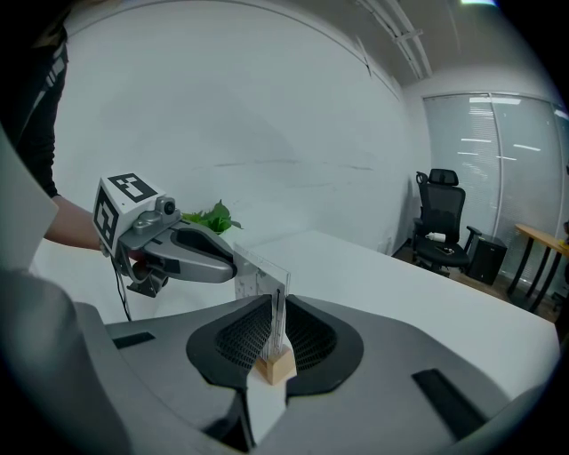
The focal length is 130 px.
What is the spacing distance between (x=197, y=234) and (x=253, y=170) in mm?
351

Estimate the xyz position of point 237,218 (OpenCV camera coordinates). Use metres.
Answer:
(-0.167, -0.036, 0.480)

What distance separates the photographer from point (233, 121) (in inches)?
15.31

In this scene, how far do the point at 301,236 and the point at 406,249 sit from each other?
2.041 meters

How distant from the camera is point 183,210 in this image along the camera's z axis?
38.5cm

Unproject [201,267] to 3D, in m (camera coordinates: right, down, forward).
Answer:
(-0.099, 0.048, 0.146)

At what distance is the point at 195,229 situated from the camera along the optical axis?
0.199 m

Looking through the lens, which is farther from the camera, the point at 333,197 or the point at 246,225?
the point at 333,197

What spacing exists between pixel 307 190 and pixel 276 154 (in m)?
0.211

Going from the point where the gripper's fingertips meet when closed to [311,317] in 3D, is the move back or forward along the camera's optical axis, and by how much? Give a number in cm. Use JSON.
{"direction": "back", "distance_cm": 3.0}

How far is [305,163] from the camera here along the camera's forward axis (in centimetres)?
56.3

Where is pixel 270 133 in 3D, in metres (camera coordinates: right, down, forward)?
(-0.049, -0.368, 0.462)

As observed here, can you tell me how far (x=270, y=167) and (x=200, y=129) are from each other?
286 millimetres

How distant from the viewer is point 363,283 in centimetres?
29.2

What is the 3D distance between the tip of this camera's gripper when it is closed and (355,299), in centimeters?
24.5

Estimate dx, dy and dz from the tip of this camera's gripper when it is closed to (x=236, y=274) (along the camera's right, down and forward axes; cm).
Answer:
(-4.8, 0.1, 4.3)

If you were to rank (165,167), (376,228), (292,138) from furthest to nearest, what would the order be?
(376,228)
(292,138)
(165,167)

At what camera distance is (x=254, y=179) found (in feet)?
1.566

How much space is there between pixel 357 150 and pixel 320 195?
0.445 meters

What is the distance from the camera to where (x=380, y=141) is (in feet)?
2.761

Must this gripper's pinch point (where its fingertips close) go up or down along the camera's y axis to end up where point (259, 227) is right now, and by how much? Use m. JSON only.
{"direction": "up", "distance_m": 0.054}

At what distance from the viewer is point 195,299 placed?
277 mm

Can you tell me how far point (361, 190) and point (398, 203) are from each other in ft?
2.961

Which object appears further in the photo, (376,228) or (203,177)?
(376,228)

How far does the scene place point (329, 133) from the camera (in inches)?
23.28

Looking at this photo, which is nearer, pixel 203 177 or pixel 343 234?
pixel 203 177

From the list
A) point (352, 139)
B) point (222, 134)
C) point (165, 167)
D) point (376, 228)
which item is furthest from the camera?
point (376, 228)
